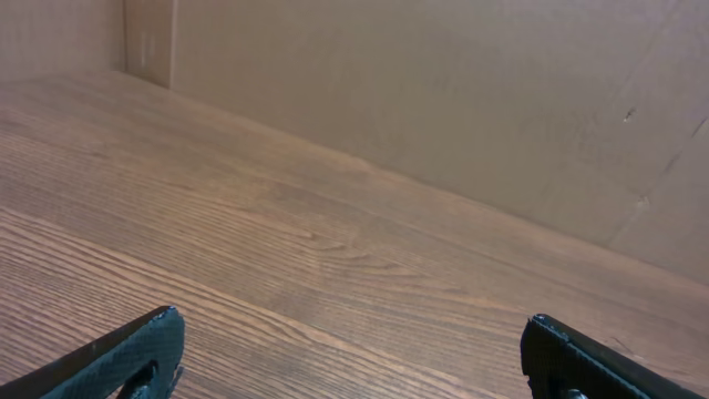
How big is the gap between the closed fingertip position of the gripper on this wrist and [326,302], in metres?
0.240

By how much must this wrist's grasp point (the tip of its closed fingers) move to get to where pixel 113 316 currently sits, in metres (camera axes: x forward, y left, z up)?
(0.160, 0.172, -0.049)

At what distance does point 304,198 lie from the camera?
0.463 metres

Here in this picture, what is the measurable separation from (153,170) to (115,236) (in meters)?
0.125

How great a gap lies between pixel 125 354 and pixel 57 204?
13.65 inches

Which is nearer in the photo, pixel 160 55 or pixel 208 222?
pixel 208 222

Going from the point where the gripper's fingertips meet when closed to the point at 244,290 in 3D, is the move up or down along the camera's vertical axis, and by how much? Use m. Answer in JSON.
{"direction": "down", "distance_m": 0.044}

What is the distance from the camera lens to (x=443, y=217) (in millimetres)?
531

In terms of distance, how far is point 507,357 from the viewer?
1.099 ft

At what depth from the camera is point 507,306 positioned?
400 mm

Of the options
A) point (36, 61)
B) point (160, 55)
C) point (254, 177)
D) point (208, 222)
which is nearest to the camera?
point (208, 222)

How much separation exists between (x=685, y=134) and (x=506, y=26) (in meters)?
0.311

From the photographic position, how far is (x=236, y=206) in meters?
0.408

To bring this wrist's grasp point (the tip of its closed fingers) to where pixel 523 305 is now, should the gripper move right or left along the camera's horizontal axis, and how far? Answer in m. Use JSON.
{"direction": "right", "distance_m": 0.193}

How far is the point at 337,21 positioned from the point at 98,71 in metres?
0.426

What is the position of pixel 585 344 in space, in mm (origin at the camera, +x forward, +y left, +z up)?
(74, -48, -30)

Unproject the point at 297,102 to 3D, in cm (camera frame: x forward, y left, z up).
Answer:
(60.3, 9.8, 16.5)

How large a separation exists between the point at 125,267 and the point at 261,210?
155 millimetres

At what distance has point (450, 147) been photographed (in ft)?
1.940

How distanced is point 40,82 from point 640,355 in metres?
0.861

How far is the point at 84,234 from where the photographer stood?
30.9 cm

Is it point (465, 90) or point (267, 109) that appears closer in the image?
point (465, 90)

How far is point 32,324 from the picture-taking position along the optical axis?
0.235 metres

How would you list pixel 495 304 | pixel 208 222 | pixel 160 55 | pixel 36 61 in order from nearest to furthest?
pixel 208 222, pixel 495 304, pixel 36 61, pixel 160 55

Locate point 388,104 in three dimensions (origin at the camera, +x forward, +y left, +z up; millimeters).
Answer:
(579, -52, 155)

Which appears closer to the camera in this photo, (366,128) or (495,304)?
(495,304)

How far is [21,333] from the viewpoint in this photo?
0.228m
